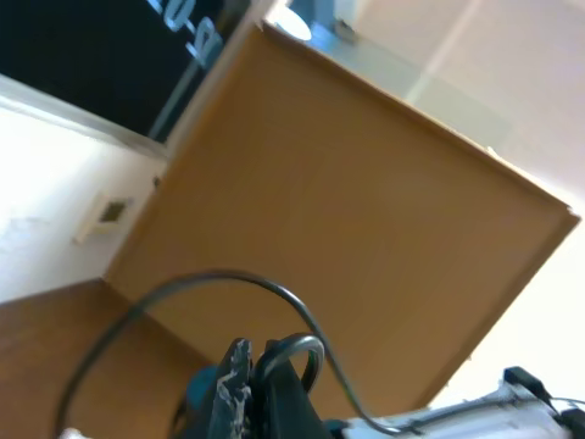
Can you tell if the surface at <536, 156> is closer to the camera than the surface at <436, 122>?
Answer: no
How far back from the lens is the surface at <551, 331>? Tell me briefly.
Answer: Around 1939mm.
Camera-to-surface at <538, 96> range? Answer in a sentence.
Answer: I'd say 1936mm.
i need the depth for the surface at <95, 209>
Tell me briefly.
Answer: Maybe 809mm.
